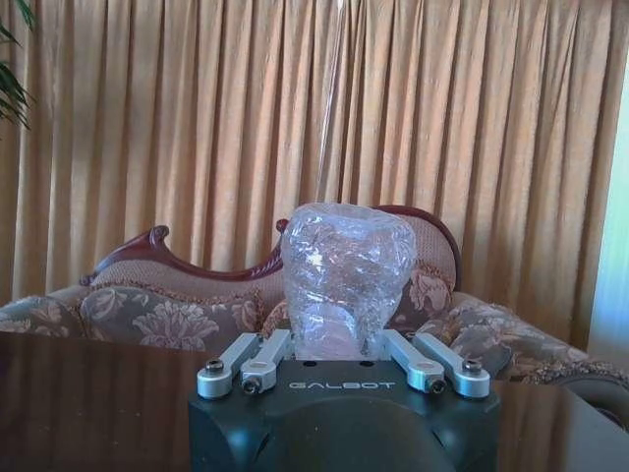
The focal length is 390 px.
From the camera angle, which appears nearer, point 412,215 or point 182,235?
point 412,215

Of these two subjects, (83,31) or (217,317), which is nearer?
(217,317)

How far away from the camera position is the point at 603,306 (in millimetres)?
1805

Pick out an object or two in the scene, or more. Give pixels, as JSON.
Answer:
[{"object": "bottle", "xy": [346, 270]}]

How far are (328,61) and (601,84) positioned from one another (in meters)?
1.58

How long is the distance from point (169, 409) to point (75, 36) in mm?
2557

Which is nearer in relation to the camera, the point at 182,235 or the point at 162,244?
the point at 162,244

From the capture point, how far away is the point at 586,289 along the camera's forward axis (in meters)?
2.25

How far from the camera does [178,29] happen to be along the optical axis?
7.208ft

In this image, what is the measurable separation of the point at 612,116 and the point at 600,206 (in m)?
0.52

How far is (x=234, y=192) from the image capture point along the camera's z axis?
2243mm

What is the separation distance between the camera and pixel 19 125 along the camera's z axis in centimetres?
222.2

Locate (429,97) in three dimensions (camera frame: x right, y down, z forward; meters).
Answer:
(0.698, -0.824, 2.244)

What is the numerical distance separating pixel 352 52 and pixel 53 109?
1773mm

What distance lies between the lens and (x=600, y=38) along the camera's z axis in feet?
7.25

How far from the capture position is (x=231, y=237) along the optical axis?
2258 millimetres

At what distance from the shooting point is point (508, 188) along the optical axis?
2281mm

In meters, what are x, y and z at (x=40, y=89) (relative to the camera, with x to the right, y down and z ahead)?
(-1.572, -0.866, 2.218)
